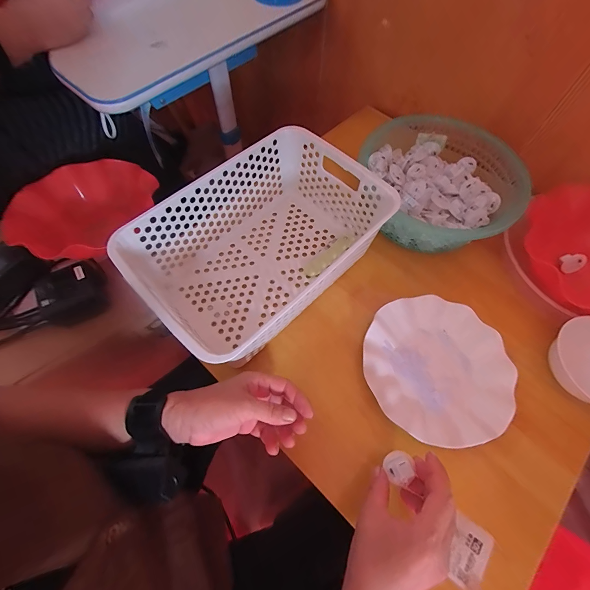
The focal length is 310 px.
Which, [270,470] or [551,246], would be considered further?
[270,470]

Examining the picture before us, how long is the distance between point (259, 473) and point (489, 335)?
2.168ft

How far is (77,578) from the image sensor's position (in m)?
0.19

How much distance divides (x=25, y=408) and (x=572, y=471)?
0.58 m

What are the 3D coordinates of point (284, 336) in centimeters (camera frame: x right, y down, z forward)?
(-1.4, 5.7, 42.2)

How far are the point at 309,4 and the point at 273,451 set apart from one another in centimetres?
72.9

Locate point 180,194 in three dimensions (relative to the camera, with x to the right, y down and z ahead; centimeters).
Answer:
(-14.2, -12.4, 37.9)

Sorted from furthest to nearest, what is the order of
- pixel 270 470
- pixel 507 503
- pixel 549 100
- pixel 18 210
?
pixel 270 470
pixel 18 210
pixel 549 100
pixel 507 503

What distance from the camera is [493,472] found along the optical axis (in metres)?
0.37

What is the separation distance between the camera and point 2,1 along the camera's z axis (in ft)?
1.53

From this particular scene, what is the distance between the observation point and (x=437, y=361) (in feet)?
1.33

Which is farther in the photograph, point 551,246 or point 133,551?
point 551,246

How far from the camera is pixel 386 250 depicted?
48.0cm

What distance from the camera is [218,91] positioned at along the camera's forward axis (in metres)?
0.66

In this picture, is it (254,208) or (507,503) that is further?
(254,208)

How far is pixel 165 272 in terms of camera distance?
1.435 feet

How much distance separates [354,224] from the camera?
1.550ft

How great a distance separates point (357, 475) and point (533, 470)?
208 millimetres

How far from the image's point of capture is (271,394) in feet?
1.09

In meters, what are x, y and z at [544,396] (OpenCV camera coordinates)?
(0.328, 0.134, 0.403)

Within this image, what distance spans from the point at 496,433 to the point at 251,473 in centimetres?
64.9

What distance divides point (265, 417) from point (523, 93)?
594 mm

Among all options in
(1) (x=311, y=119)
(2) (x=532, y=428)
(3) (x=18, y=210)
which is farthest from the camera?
(1) (x=311, y=119)
